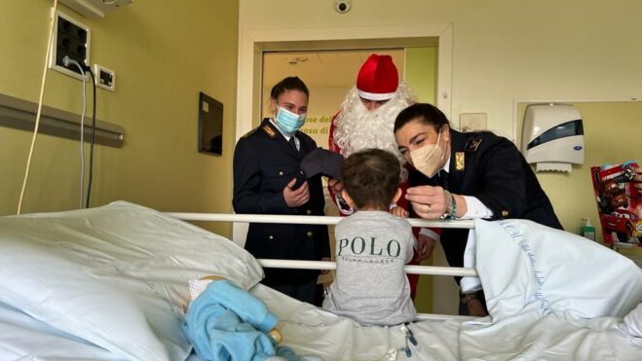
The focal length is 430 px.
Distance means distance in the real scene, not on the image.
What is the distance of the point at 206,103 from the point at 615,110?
2.48m

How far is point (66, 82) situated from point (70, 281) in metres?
0.96

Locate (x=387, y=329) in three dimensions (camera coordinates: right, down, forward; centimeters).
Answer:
(18, 40, 114)

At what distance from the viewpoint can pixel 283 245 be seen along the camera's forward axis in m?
1.83

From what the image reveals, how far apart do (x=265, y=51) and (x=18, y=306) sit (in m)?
2.71

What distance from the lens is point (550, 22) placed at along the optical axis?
105 inches

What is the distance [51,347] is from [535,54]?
9.47ft

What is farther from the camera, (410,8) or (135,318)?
(410,8)

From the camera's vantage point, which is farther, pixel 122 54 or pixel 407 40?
pixel 407 40

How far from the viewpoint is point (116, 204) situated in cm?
129

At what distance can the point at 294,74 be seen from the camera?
205 inches

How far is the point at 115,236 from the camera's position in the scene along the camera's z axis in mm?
1079

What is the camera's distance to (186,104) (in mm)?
2305

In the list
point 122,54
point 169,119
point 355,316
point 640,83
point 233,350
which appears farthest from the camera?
point 640,83

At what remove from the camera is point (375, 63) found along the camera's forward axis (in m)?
2.12

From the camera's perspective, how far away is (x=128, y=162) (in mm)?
1807

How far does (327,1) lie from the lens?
289 centimetres

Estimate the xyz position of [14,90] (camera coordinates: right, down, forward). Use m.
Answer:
(-0.90, -0.26, 1.26)

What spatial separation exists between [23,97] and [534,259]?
1.57 meters

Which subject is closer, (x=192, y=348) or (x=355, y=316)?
(x=192, y=348)

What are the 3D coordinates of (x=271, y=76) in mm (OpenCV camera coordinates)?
(-621, -1305, 5353)

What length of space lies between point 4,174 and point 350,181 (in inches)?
39.9

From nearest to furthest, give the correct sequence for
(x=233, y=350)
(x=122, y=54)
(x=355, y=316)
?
(x=233, y=350), (x=355, y=316), (x=122, y=54)
